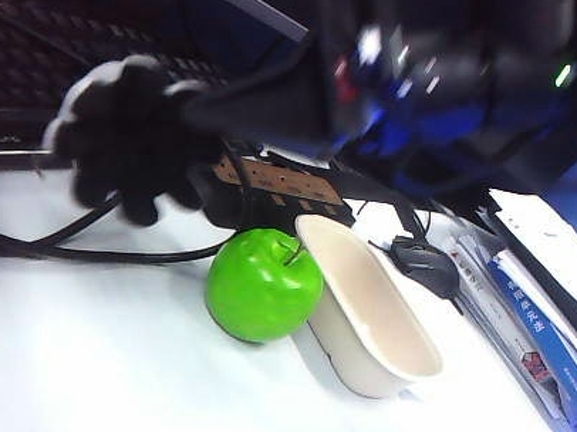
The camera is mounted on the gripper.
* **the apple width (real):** 8.0cm
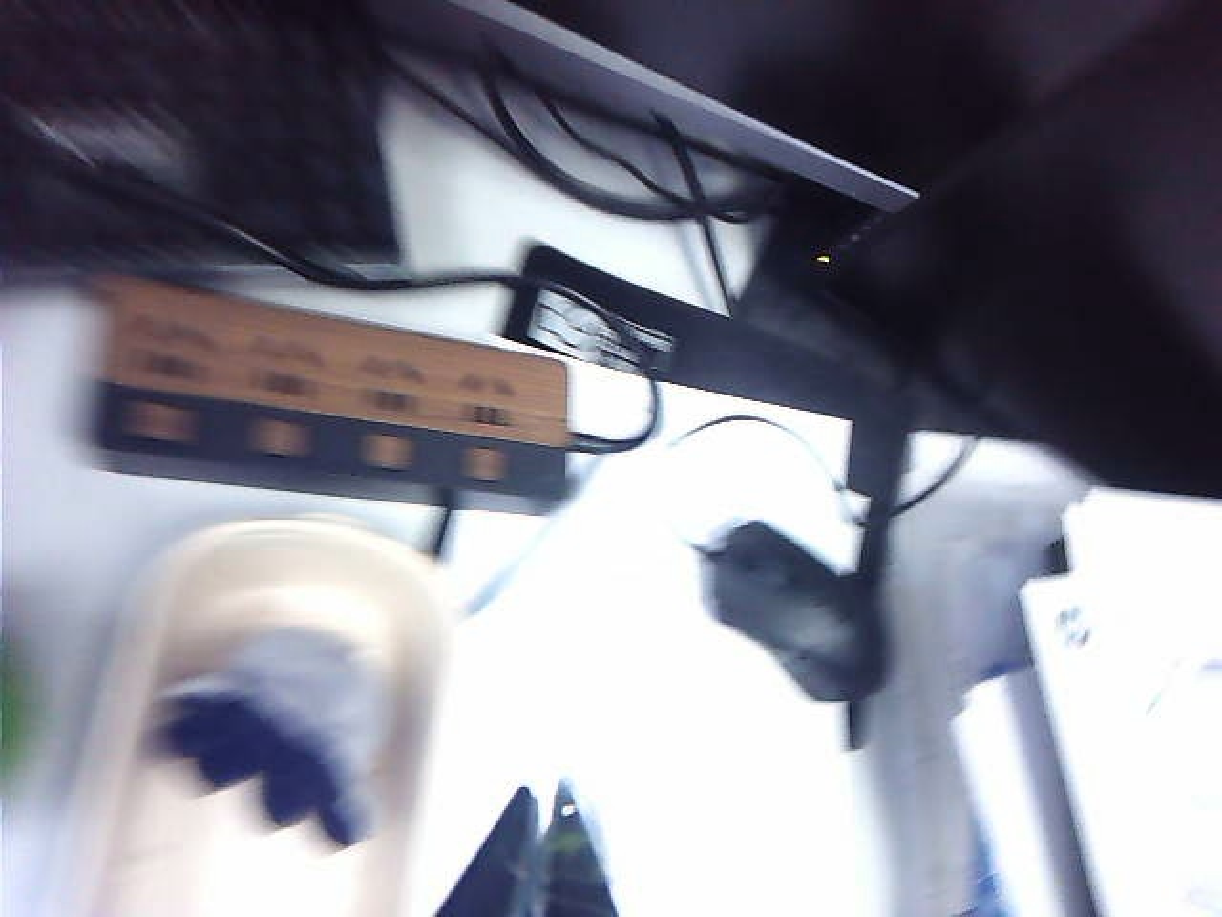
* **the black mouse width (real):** 5.2cm
